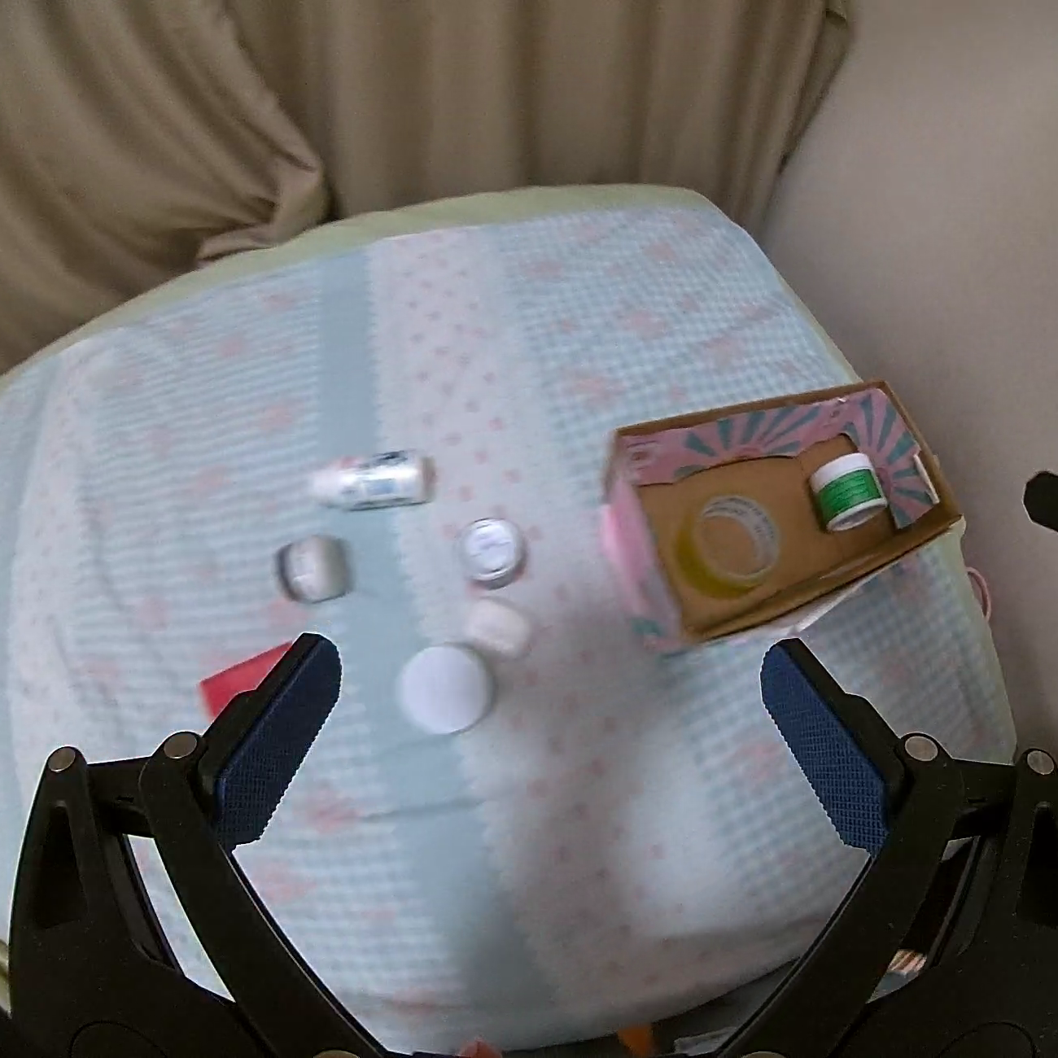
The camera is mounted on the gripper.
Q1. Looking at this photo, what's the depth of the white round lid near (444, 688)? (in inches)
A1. 15 inches

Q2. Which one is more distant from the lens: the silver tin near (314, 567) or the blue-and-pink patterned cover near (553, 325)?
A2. The blue-and-pink patterned cover

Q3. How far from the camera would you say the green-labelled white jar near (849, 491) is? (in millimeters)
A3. 423 millimeters

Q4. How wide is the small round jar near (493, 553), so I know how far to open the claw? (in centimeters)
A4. 6 centimeters

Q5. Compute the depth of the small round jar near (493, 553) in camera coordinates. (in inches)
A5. 18 inches

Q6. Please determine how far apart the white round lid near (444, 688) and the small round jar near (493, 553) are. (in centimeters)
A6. 13 centimeters

